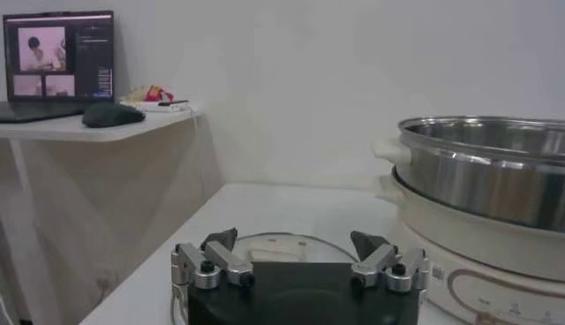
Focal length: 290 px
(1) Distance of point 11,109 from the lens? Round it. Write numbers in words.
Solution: twenty-six inches
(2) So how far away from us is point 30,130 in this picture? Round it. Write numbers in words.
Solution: twenty inches
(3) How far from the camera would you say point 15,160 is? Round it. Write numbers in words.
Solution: thirty-nine inches
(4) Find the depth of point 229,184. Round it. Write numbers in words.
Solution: thirty-two inches
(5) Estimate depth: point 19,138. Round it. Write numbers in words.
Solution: twenty inches
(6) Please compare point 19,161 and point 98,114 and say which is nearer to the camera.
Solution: point 98,114
